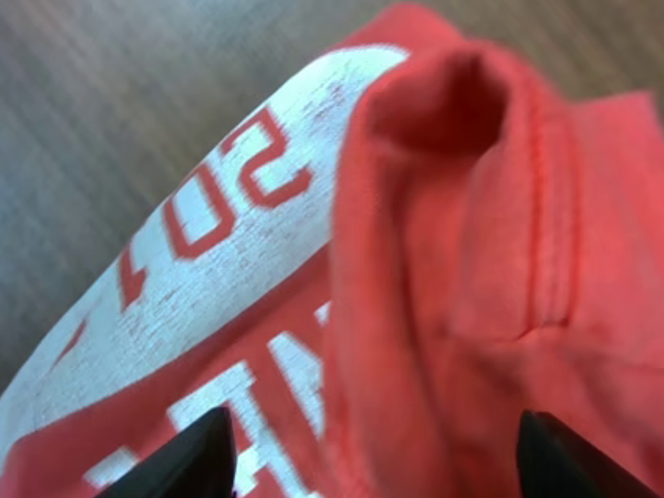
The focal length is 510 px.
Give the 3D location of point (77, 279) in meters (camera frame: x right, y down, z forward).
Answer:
(-0.080, 0.010, 0.171)

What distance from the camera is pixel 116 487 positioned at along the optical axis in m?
0.067

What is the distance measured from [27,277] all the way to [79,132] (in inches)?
1.93

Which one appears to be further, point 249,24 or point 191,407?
point 249,24

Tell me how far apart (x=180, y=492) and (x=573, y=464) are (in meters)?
0.055

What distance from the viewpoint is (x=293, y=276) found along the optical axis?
130 mm

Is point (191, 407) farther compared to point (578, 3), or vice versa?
point (578, 3)

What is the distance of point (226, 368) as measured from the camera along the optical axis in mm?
131

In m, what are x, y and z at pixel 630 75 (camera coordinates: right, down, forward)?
(0.104, -0.060, 0.165)

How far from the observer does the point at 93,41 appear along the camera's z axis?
0.171 m

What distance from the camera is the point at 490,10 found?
167mm

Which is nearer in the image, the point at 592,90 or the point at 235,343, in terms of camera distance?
the point at 235,343

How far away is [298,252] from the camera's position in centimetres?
13.0

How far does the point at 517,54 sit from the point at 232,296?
0.404 feet

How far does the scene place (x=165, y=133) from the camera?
6.71 inches

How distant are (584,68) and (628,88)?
0.056 ft

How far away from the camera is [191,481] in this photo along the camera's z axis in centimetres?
7.5

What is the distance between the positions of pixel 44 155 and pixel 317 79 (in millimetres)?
96

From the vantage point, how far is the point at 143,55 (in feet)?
0.560

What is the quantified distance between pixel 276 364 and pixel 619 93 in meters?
0.145

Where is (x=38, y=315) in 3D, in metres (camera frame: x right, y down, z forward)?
(-0.092, 0.021, 0.171)
